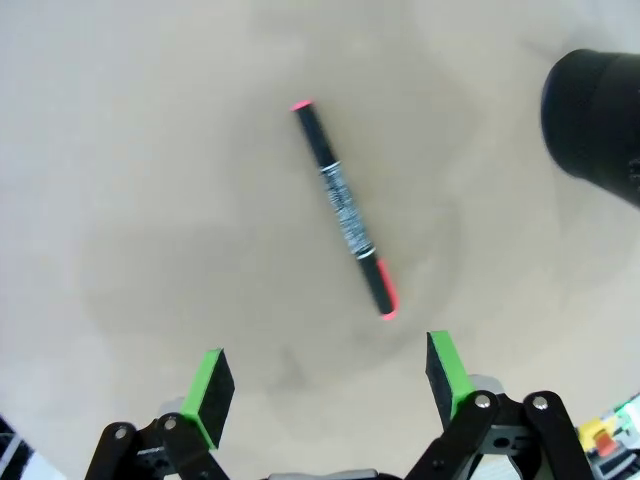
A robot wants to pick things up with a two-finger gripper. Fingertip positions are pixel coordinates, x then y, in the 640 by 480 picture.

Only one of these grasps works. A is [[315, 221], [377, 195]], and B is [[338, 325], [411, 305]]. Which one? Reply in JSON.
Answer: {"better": "A", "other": "off_balance"}

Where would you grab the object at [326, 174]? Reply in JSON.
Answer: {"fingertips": [[321, 226], [376, 204]]}

